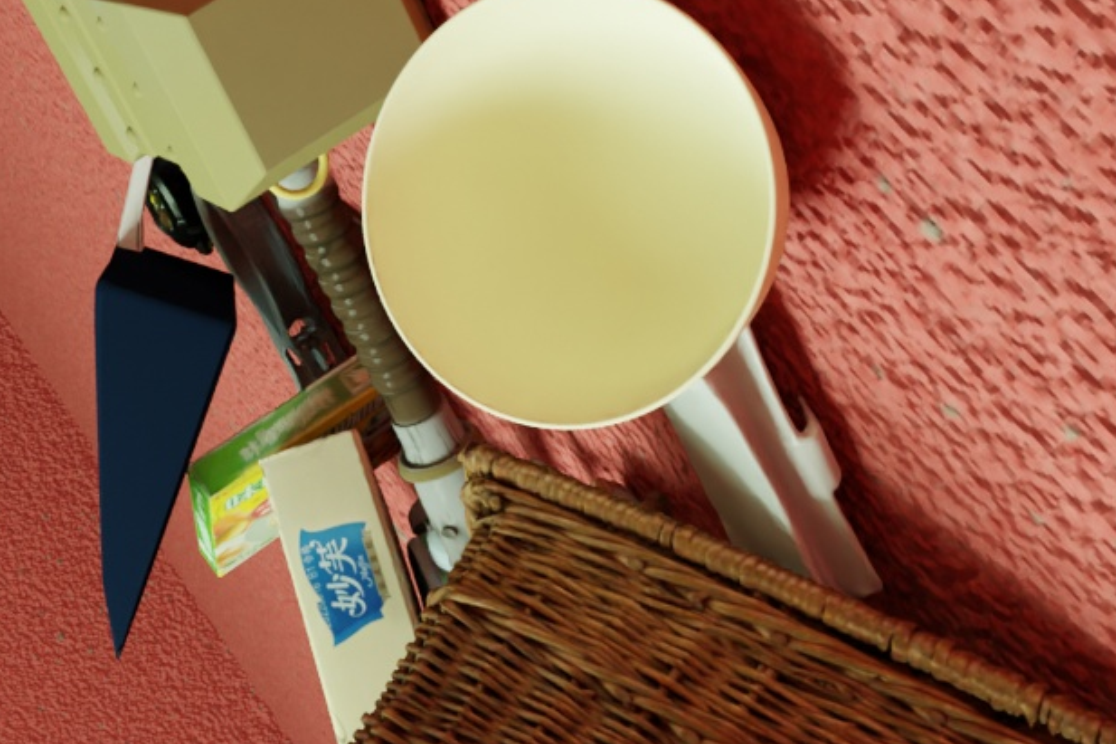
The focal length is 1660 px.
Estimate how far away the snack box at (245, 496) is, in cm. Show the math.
Edges: (195, 529), (379, 397)
True span ≈ 12.6 cm
Span in pixels = √((379 - 195)² + (529 - 397)²) = 226 px
Depth = focal length · true span / span in pixels = 1660 · 12.6 / 226 = 92.5 cm
